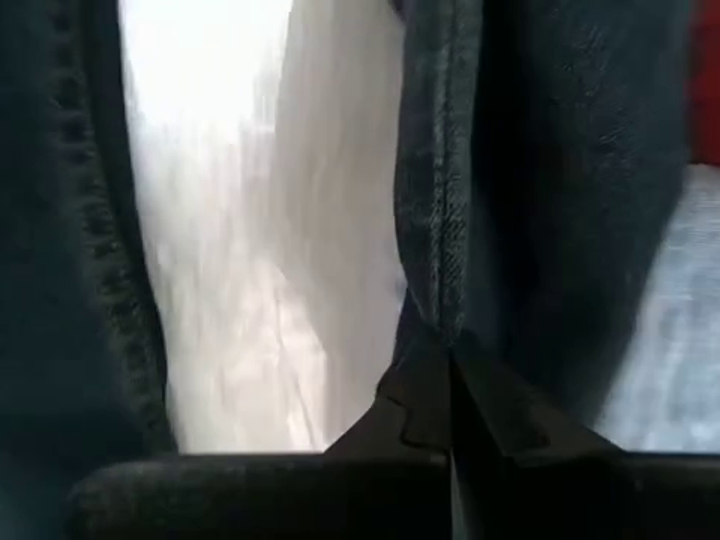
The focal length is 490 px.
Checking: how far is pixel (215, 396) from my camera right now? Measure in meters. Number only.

0.204

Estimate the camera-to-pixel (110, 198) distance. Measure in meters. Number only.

0.176

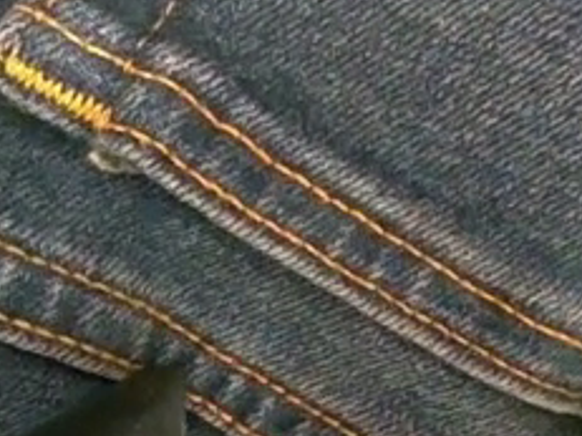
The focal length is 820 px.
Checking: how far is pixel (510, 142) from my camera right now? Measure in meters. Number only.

0.103

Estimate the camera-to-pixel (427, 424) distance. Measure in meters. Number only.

0.109

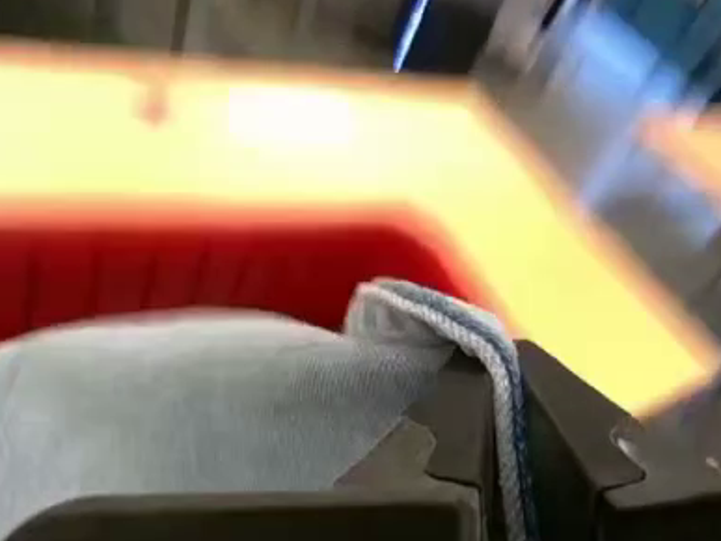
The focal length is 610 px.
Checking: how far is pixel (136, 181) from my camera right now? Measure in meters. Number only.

0.728

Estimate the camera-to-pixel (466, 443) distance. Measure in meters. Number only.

0.066

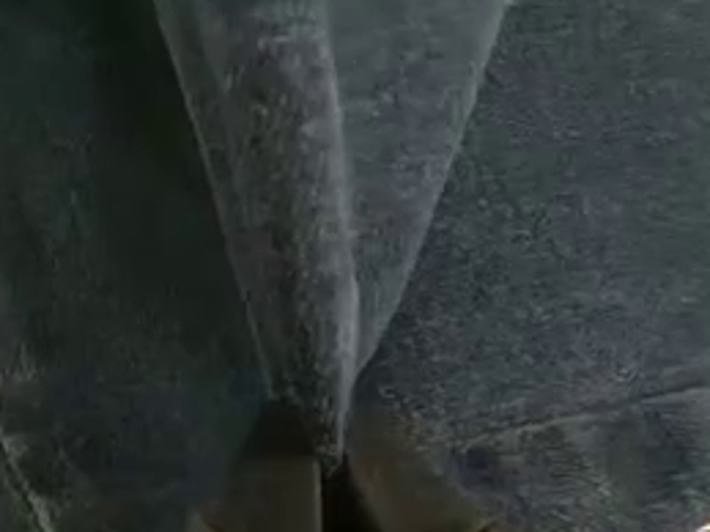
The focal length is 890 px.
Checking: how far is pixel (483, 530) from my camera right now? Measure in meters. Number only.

0.074

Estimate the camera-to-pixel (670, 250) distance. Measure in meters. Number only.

0.158

